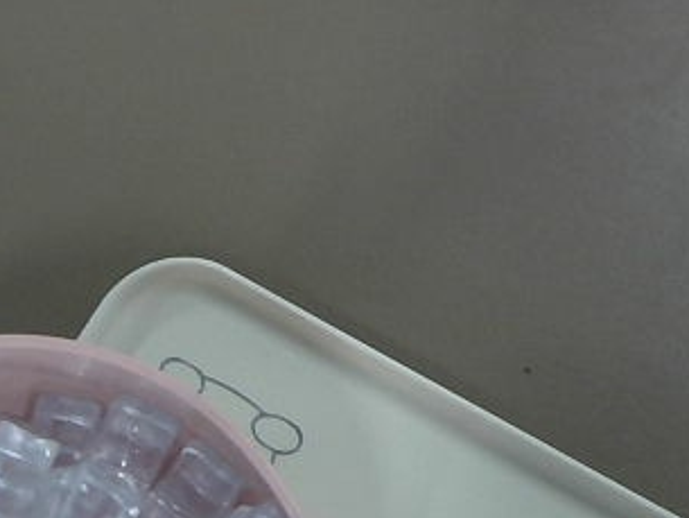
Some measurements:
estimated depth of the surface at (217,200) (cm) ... 41.6
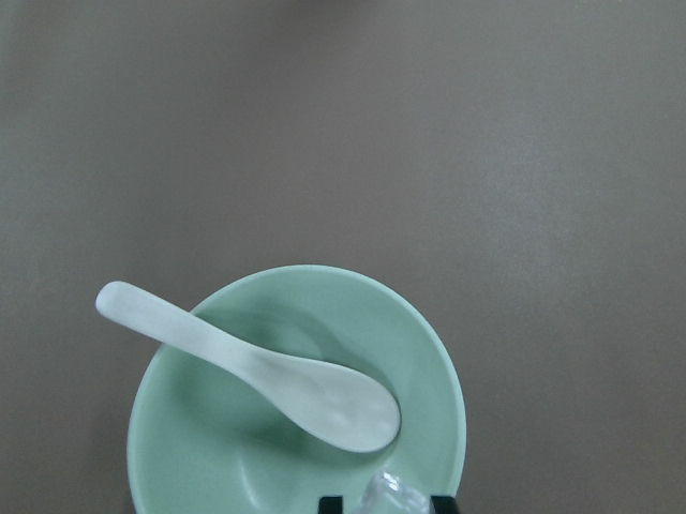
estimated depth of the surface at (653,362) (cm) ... 24.7
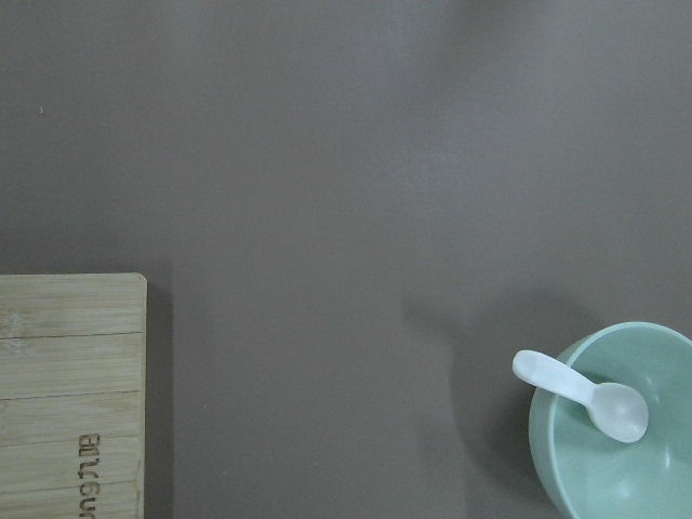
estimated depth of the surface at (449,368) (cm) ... 32.5
